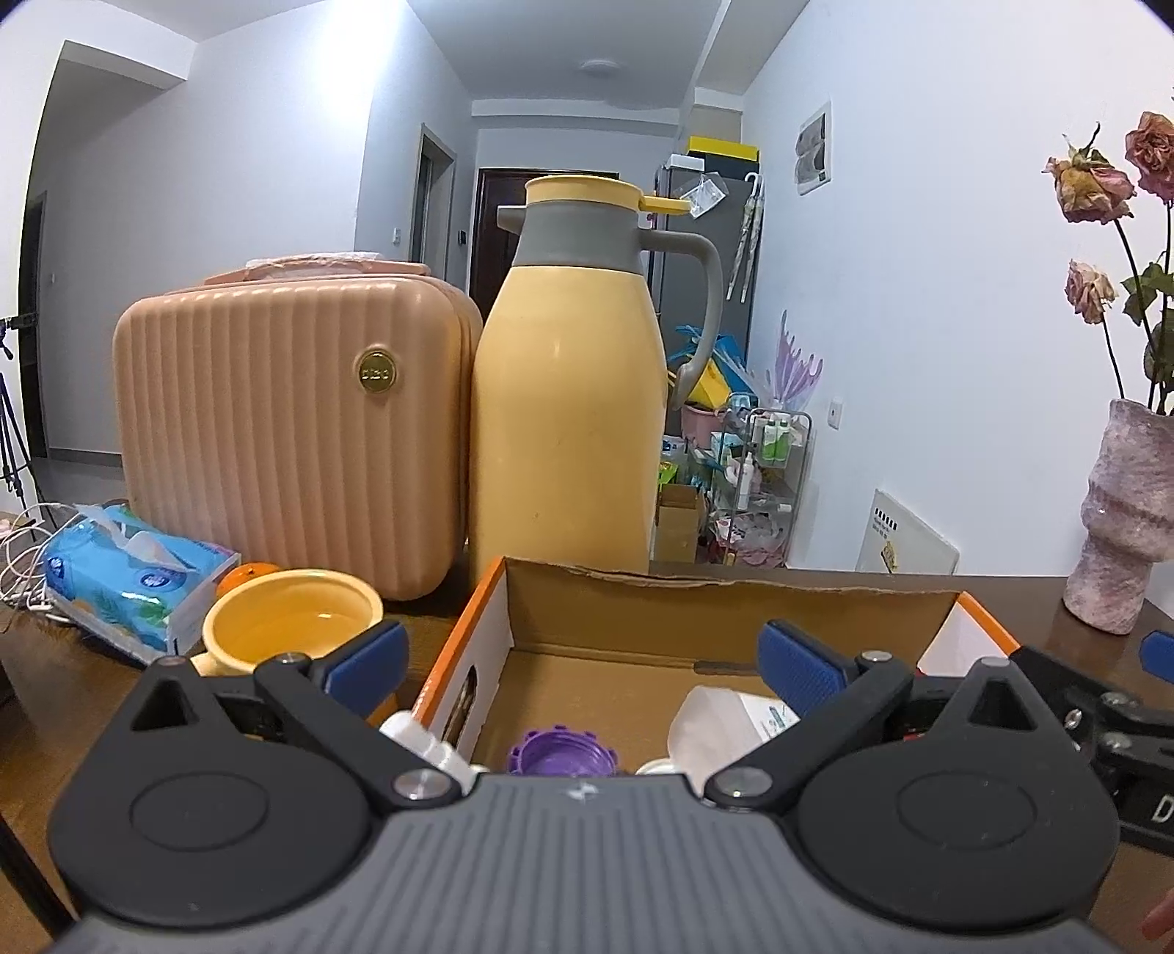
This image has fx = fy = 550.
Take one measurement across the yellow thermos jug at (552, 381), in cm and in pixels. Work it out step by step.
Actual span: about 14.7 cm
Edge pixels: (474, 369), (684, 402)
Span in pixels = sqrt((684 - 474)^2 + (402 - 369)^2) = 213 px
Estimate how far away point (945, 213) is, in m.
0.984
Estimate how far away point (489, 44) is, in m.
2.599
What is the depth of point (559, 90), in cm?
338.4
